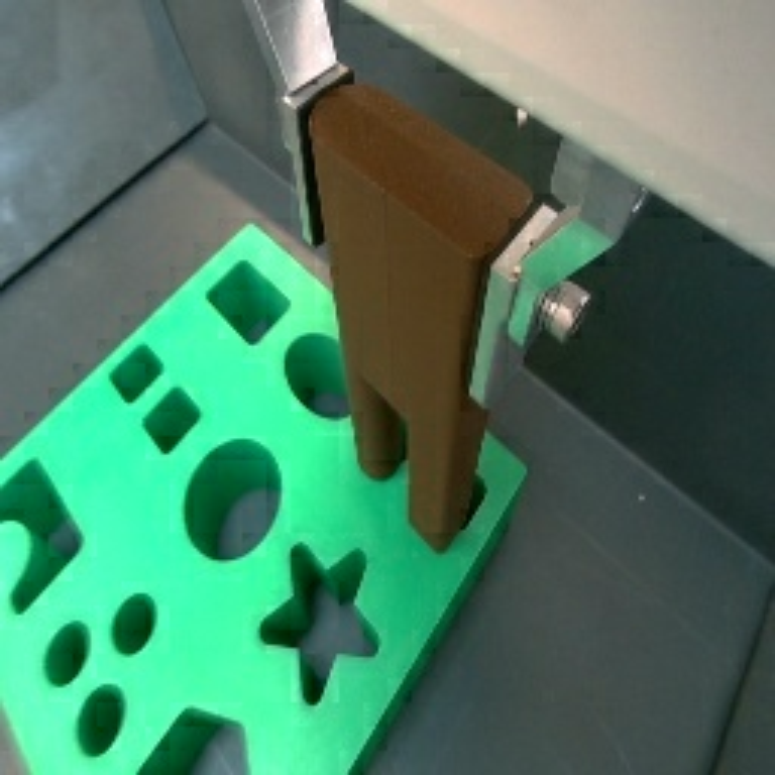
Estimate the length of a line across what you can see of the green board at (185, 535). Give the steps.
True span: about 23.2 cm
Endpoints: (51, 415), (389, 718)
Span in pixels = sqrt((389 - 51)^2 + (718 - 415)^2) = 454 px
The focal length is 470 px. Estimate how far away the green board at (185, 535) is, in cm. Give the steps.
Distance from the camera = focal length * true span / span in pixels = 470 * 23.2 / 454 = 24.0 cm
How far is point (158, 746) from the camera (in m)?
0.204
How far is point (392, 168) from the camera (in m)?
0.122
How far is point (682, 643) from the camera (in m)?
0.253
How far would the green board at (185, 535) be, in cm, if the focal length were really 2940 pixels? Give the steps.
Distance from the camera = focal length * true span / span in pixels = 2940 * 23.2 / 454 = 150.2 cm
